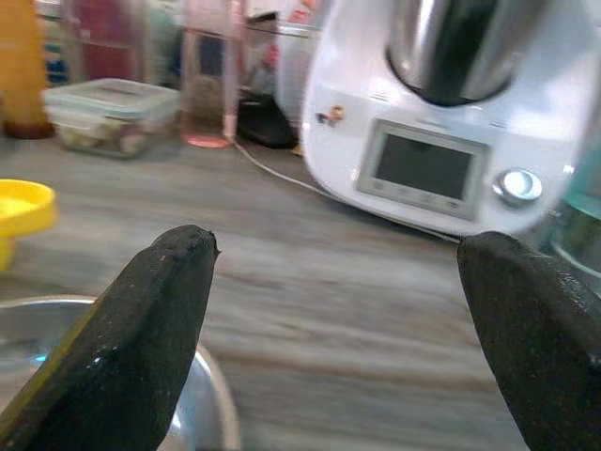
> From point (109, 116), how far is the white food processor at (450, 142)?
(a) 4.0 in
(b) 14.2 in
(c) 7.5 in
(d) 26.7 in
(b)
> Measure point (43, 79) to point (429, 303), straight line.
(a) 35.7 in
(b) 18.4 in
(c) 69.0 in
(d) 9.5 in
(b)
> What depth would a depth sensor at the camera report for the white food processor at (450, 142)?
(a) 15.7 in
(b) 32.4 in
(a)
